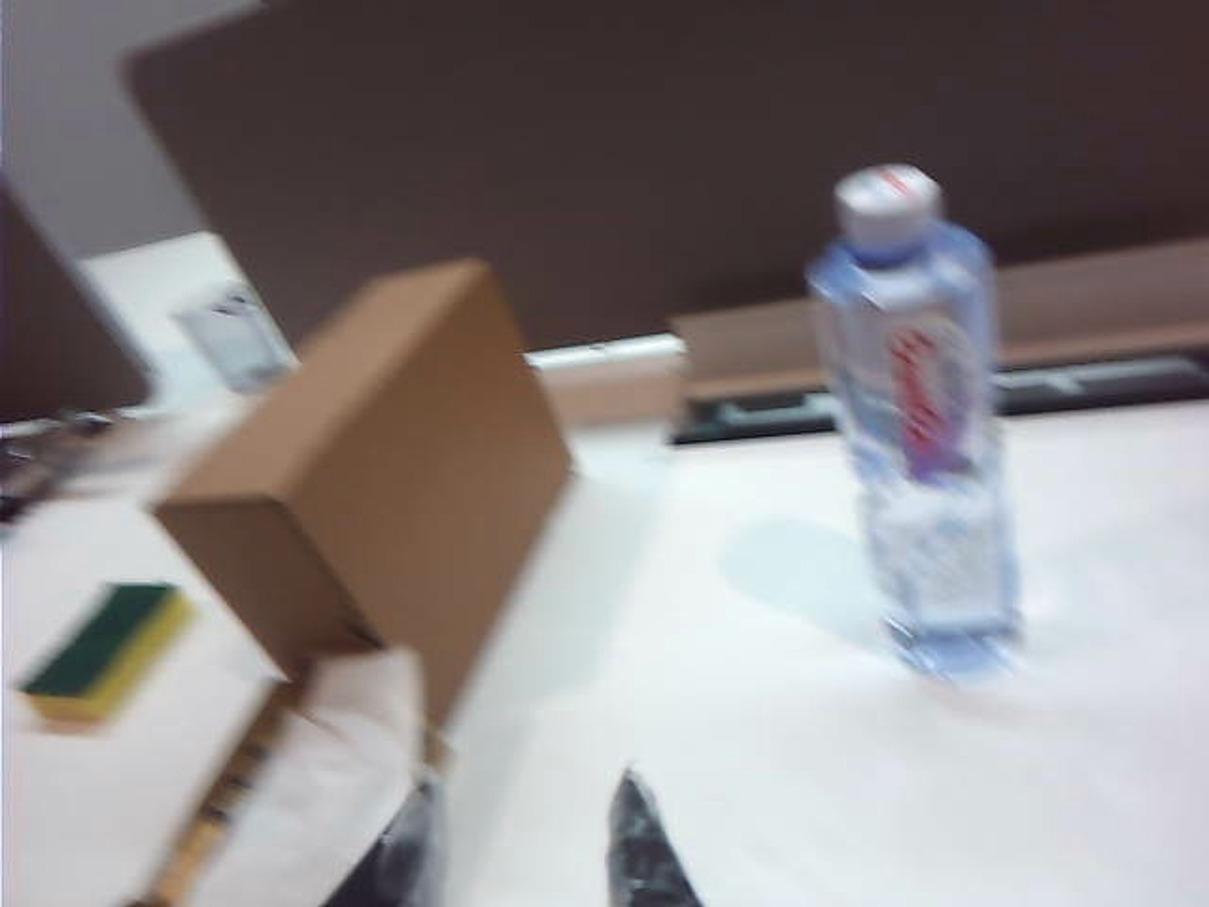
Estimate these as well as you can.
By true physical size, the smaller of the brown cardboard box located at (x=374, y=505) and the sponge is the sponge.
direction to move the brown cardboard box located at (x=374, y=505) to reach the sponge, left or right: left
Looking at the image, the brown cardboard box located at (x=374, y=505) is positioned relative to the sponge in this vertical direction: up.
